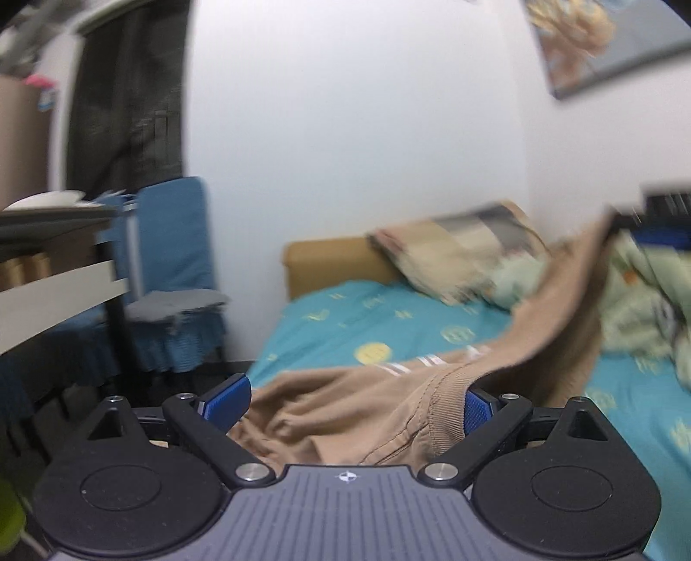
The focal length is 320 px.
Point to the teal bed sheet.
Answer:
(389,328)

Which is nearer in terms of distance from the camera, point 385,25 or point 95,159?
point 385,25

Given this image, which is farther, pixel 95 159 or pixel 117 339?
pixel 95 159

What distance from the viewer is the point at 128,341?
0.65m

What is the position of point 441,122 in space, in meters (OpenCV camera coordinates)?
(0.408, -0.782, 1.211)

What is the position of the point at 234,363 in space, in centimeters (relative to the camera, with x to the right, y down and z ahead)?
(-53.0, 29.3, 140.7)

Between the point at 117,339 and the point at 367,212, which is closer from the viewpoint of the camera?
the point at 117,339

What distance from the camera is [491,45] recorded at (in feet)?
3.62

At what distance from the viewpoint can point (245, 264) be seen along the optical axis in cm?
131.1

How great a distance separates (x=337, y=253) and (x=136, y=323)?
75.6 cm

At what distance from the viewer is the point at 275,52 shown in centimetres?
109.3

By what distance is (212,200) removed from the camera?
124.5 centimetres

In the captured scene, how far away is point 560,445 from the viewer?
0.06m

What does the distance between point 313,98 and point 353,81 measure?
0.19m

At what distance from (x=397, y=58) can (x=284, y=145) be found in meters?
0.66

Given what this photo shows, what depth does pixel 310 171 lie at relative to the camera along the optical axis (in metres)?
1.24

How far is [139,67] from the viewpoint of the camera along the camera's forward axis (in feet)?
3.78

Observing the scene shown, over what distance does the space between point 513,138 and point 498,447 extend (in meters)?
1.60

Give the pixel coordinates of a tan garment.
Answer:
[372,401]
